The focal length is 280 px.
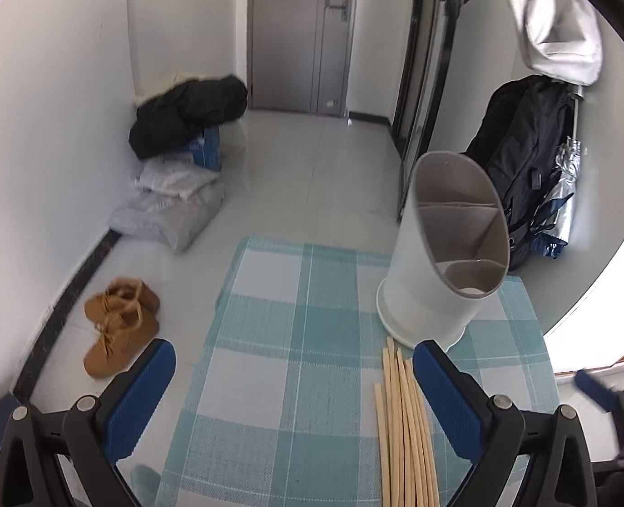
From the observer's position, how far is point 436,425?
0.216m

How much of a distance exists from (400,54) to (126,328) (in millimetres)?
2436

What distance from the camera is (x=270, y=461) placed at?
0.185 meters

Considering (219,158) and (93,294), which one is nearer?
(93,294)

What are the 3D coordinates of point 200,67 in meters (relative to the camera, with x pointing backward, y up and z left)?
(-1.348, 1.164, 0.663)

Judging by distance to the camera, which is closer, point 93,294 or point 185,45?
point 93,294

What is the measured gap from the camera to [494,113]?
0.465m

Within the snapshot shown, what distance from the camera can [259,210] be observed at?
1.144 metres

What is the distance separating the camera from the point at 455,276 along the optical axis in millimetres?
219

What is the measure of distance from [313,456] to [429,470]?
4.37 inches

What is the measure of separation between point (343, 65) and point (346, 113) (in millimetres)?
450

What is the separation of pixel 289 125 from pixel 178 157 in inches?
45.25

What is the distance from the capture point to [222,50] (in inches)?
62.28

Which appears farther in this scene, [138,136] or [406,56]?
[406,56]

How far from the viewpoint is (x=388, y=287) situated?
0.936ft

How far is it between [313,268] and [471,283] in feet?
0.634

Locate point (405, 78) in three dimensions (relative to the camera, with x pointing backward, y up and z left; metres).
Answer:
(-1.712, 1.303, -0.715)

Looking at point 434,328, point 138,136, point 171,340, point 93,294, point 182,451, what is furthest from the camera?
point 138,136

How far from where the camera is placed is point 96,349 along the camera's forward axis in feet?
1.806

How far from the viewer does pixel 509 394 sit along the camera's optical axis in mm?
236

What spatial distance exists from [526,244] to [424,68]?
126.0 cm

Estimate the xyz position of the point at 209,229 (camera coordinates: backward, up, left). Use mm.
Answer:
(-1027, 93, 393)

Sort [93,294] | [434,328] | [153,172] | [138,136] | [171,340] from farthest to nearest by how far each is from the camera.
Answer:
1. [153,172]
2. [138,136]
3. [93,294]
4. [171,340]
5. [434,328]
